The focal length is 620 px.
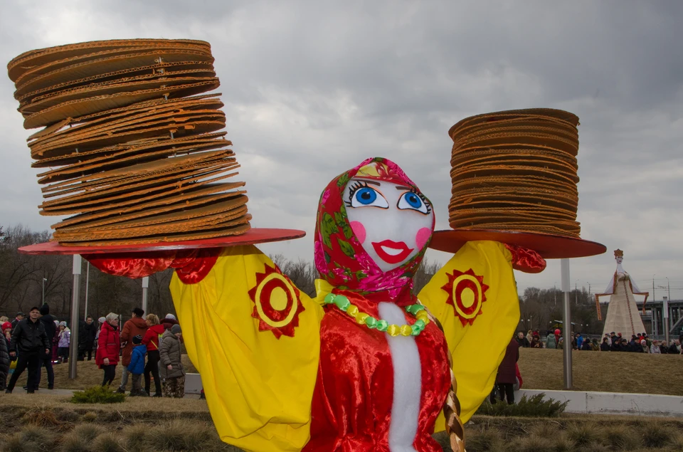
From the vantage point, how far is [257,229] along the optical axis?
10.3 feet

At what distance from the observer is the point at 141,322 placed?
31.5ft

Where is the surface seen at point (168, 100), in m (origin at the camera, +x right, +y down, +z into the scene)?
(-0.76, -0.55, 2.74)

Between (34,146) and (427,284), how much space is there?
218cm

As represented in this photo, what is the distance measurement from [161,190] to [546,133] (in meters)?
2.35

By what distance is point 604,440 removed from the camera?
6.51 meters

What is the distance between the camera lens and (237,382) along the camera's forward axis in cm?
287

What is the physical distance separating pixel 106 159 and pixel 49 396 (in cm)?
699

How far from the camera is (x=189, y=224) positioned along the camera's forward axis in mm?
2576

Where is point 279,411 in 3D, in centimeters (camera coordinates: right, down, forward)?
(-28, 85, 284)

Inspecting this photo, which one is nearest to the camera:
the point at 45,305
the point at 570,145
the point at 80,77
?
the point at 80,77

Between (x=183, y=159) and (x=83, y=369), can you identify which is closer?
(x=183, y=159)

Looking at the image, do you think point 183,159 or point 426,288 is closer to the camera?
point 183,159

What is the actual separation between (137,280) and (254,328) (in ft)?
133

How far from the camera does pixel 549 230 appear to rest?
3.71m

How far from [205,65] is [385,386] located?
1.70 meters

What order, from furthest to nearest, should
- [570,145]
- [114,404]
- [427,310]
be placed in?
1. [114,404]
2. [570,145]
3. [427,310]

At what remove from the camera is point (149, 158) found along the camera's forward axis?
268 cm

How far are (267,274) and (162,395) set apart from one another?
7740 millimetres

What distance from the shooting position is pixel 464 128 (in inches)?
156

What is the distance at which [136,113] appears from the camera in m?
2.62

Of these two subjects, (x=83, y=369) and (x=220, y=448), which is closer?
(x=220, y=448)

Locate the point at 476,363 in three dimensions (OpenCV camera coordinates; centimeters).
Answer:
(77, 78, 355)
